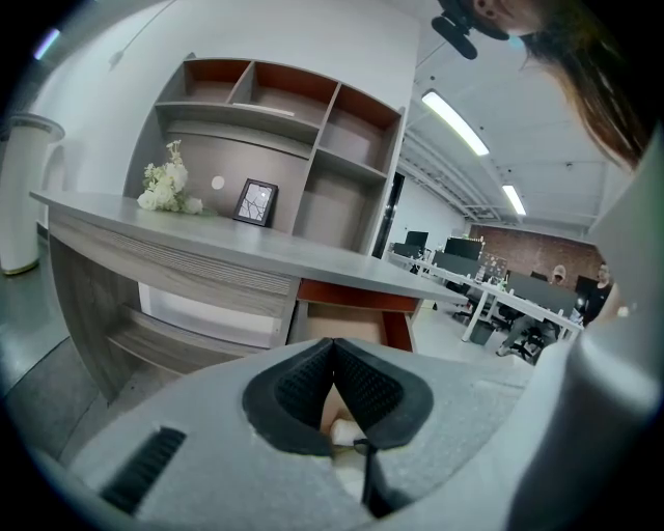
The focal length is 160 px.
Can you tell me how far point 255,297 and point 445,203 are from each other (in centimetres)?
511.7

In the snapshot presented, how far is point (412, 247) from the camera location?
2.91 m

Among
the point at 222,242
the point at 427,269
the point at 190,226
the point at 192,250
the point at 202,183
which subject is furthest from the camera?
the point at 427,269

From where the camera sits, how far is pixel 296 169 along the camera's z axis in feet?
1.66

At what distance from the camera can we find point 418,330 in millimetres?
1693

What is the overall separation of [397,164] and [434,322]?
3202 millimetres

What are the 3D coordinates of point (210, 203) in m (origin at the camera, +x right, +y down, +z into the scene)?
(-0.437, -0.211, 0.456)

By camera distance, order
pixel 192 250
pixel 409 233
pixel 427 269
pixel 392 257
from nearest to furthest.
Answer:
pixel 192 250
pixel 427 269
pixel 409 233
pixel 392 257

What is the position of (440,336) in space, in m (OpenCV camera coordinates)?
(1.350, 0.927, 1.623)

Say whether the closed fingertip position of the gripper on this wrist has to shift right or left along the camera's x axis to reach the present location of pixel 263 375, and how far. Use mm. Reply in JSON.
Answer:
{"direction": "left", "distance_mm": 40}

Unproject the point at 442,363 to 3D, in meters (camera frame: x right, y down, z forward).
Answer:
(0.056, 0.052, 0.062)

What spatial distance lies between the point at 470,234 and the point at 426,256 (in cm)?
314.8

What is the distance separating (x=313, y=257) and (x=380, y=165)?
535 mm

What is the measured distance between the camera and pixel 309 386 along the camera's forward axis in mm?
77

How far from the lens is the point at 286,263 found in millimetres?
135

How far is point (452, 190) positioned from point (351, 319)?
185.37 inches

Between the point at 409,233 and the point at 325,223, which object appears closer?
the point at 325,223

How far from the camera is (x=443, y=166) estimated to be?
2434 mm

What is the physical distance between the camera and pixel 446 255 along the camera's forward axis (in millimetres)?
2128

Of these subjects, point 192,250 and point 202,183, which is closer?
point 192,250

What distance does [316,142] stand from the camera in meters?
0.39

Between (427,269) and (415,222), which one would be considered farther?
(415,222)

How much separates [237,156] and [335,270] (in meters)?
0.59

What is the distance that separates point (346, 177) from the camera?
21.89 inches

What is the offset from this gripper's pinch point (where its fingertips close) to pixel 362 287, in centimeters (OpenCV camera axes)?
(2.3, -2.7, 4.9)

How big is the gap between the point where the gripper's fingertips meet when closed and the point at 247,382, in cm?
7.2

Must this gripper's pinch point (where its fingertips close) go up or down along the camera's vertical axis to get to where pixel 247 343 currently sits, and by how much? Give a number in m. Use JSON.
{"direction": "down", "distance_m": 0.061}
